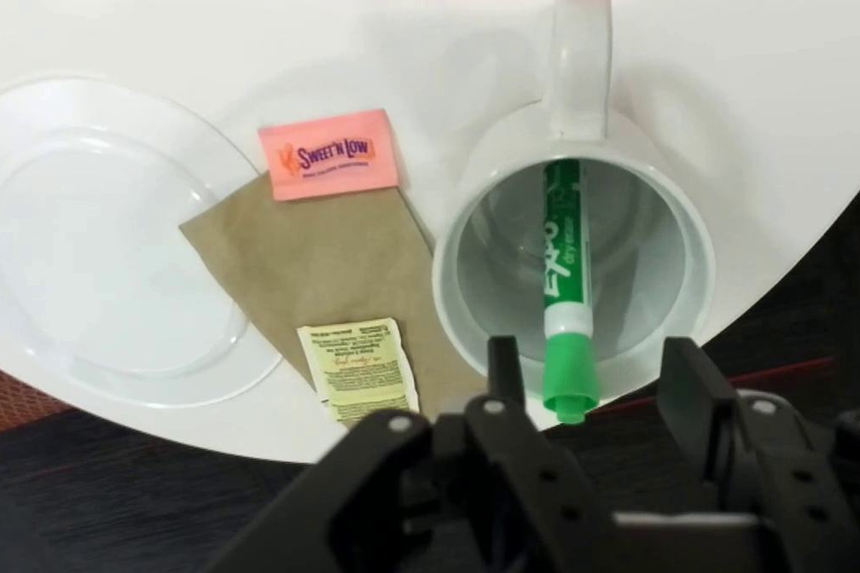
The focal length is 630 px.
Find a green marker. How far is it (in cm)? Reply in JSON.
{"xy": [568, 290], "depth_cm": 21.9}
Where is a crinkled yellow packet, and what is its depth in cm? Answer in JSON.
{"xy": [358, 367], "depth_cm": 34.6}
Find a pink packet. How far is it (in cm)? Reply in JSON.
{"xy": [328, 154], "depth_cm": 29.2}
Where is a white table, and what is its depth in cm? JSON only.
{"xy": [180, 43], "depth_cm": 27.5}
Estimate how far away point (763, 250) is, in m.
0.307
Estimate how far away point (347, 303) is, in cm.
33.0
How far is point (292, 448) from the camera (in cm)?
38.7
